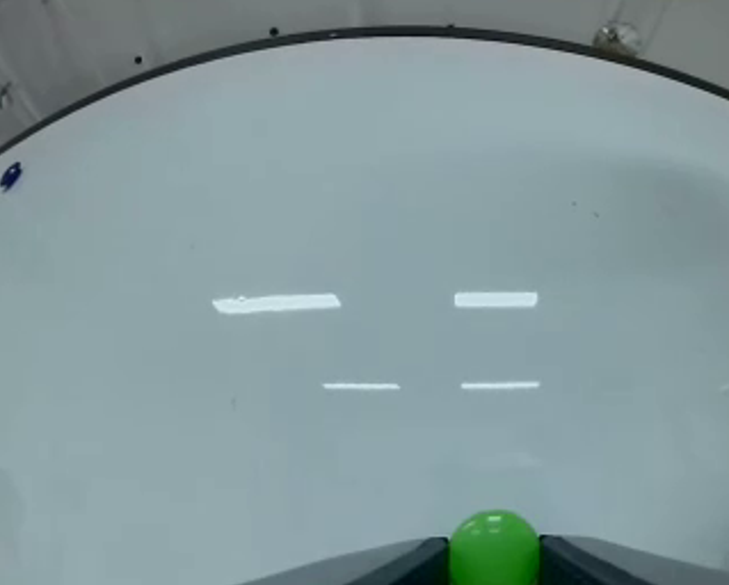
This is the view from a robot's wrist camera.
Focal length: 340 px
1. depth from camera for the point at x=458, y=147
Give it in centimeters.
about 17.7 cm
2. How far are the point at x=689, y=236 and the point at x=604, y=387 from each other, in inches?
about 4.1 in
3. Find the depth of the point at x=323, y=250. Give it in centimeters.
about 15.8 cm
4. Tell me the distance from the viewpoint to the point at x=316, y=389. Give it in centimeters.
about 12.7 cm
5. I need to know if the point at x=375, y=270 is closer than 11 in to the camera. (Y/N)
Y
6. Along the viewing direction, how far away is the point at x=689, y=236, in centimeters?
about 12.5 cm
